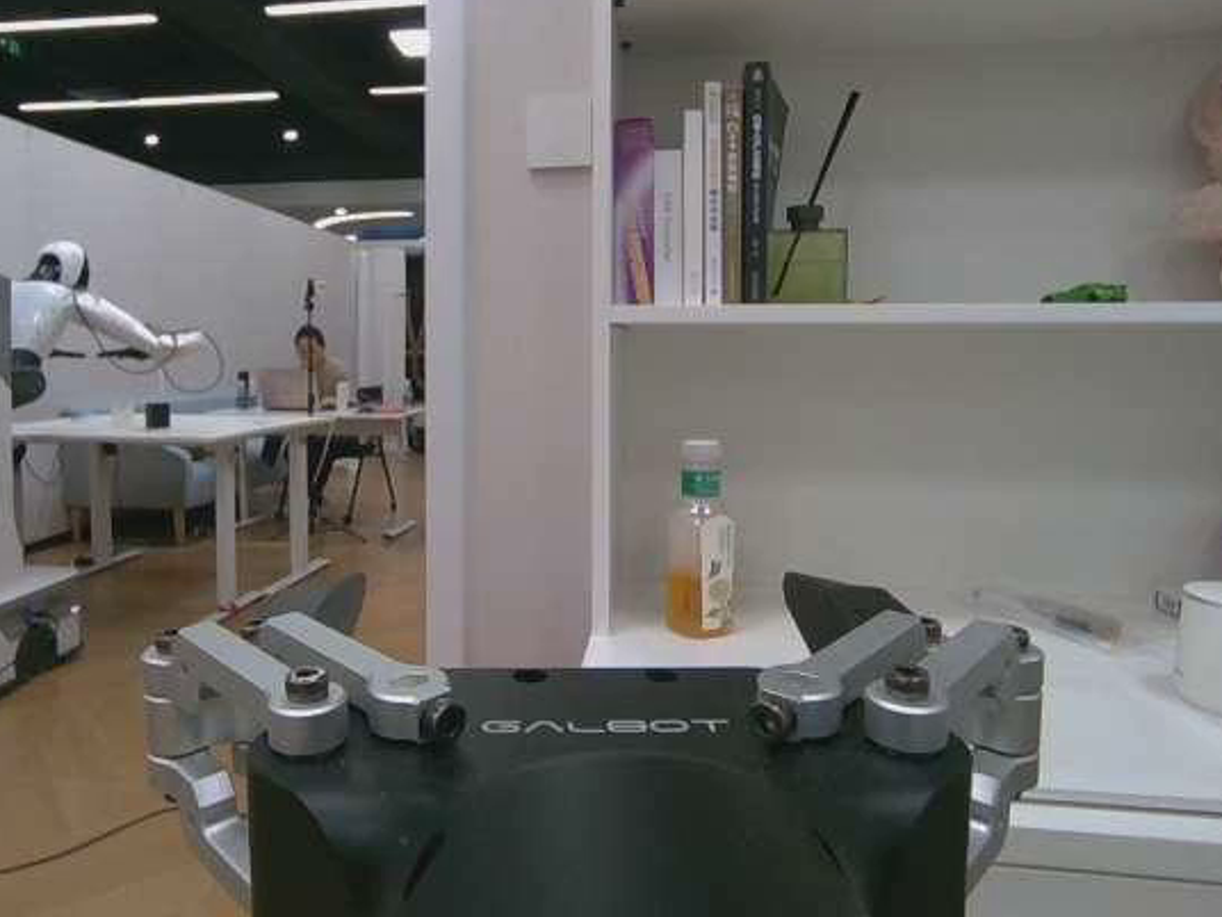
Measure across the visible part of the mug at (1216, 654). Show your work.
Actual size ≈ 10.6 cm
Edge pixels: (1216, 582), (1216, 712)
Apparent size = 712 - 582 = 130 px
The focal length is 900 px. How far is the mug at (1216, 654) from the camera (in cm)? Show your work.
Distance = focal length * actual size / apparent size = 900 * 10.6 / 130 = 73.4 cm
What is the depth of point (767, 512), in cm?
112.9
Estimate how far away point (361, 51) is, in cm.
674.7
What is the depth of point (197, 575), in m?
4.010
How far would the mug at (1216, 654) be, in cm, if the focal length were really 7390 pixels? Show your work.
Distance = focal length * actual size / apparent size = 7390 * 10.6 / 130 = 602.6 cm
